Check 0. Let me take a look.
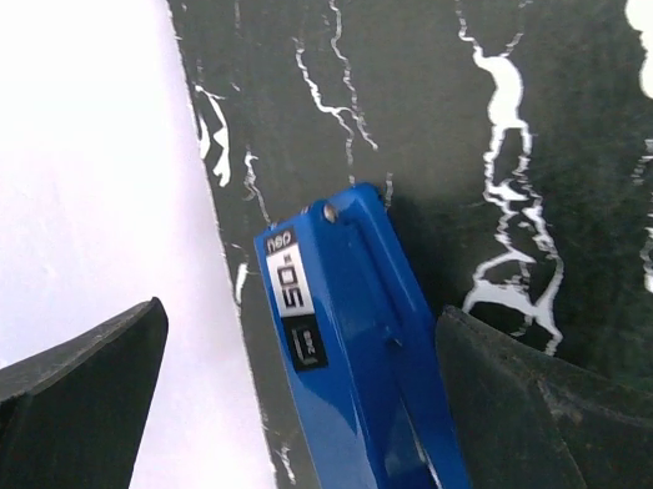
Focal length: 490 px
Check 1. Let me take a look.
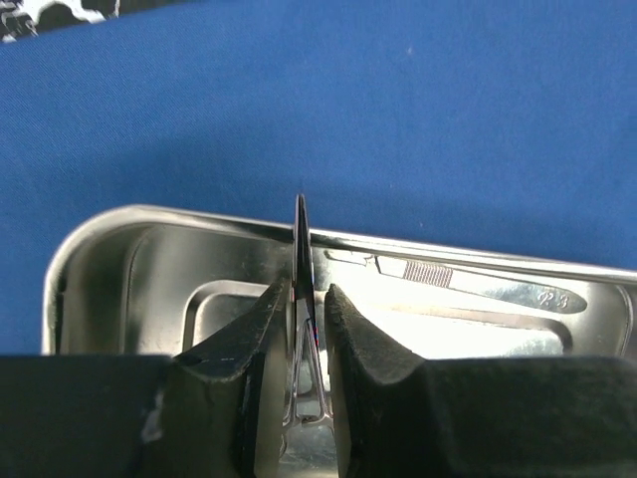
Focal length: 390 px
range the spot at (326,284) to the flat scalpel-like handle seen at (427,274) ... 4.3 cm
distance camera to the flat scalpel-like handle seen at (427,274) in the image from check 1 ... 16.6 cm
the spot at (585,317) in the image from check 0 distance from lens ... 13.0 cm
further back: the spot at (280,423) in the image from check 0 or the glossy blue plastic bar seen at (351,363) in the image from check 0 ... the spot at (280,423) in the image from check 0
